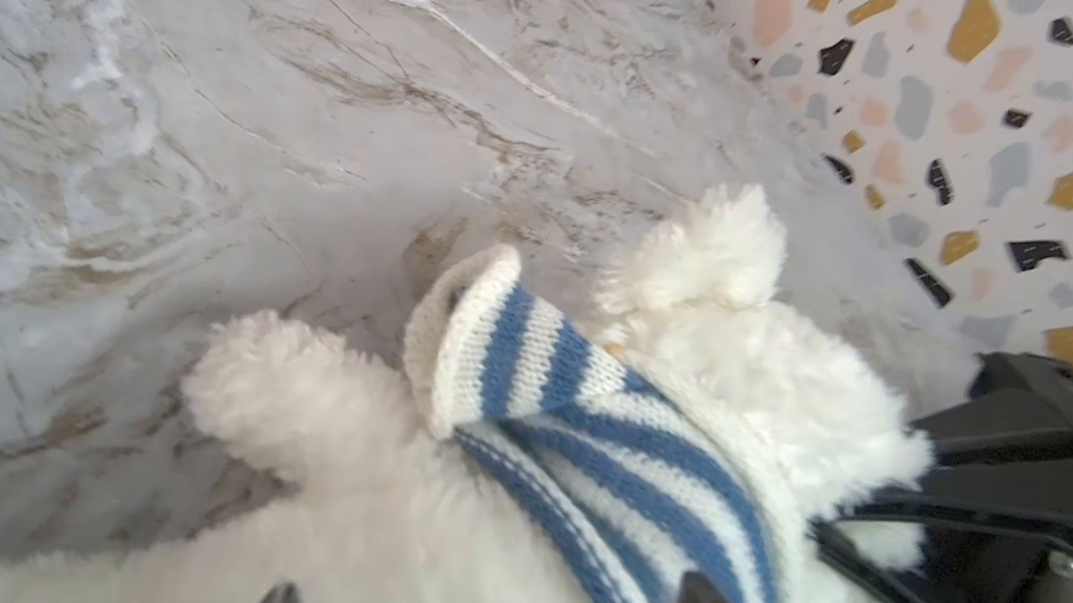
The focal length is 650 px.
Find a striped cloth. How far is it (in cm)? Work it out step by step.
Location: (624, 474)
Edge pixels: (552, 542), (729, 425)
Size in pixels = √((729 − 552)² + (542 − 425)²) = 212 px
Real size ≈ 5.0 cm
Depth = focal length × real size ÷ size in pixels = 650 × 5.0 ÷ 212 = 15.3 cm
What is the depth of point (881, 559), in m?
0.184
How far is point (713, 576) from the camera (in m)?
0.144
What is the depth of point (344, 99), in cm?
40.2
